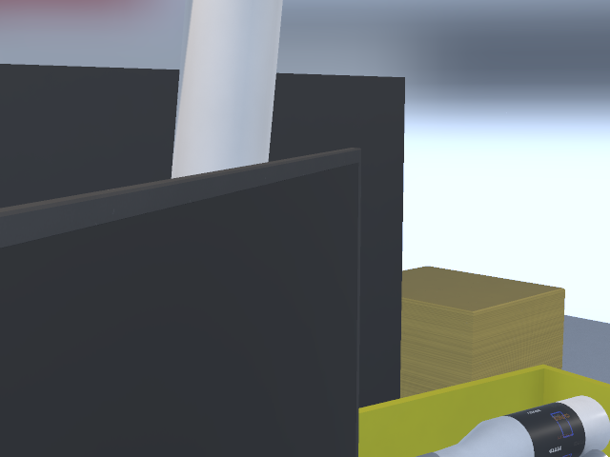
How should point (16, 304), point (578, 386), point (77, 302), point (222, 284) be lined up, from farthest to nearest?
1. point (578, 386)
2. point (222, 284)
3. point (77, 302)
4. point (16, 304)

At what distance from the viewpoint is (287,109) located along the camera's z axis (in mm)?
1136

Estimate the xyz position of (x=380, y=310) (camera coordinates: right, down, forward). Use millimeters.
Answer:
(109, 119, 1300)

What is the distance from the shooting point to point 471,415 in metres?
1.033

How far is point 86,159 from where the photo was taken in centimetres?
94.7

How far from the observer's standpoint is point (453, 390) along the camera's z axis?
1012mm

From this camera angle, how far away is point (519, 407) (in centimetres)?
108.0

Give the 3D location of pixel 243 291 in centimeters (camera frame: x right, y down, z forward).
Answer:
(-2.7, 2.8, 39.6)

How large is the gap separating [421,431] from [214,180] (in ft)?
2.278

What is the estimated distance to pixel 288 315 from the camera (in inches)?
17.96

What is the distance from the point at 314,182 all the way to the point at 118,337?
0.216m

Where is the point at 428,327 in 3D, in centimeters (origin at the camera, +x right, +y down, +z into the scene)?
(27.3, 21.8, 199.2)

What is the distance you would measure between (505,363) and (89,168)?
130.3 centimetres

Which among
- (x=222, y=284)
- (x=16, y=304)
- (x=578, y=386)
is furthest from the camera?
(x=578, y=386)

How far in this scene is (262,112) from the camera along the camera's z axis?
63.3cm

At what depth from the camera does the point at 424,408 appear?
3.247 feet

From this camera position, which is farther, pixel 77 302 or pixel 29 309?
pixel 77 302

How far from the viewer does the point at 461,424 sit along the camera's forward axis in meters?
1.026

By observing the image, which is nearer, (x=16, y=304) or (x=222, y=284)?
(x=16, y=304)

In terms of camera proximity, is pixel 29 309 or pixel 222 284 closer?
pixel 29 309

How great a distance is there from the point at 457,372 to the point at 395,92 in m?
0.864

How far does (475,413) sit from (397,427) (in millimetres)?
117

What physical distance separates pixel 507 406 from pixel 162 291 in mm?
823
